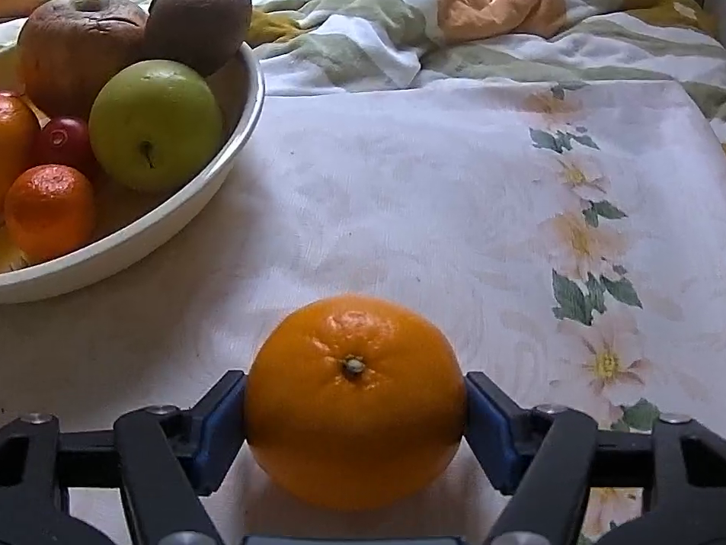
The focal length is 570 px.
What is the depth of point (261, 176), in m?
0.238
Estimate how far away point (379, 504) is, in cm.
12.0
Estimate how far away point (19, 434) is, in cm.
7.9
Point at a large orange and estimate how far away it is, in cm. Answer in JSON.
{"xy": [356, 399], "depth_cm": 11.1}
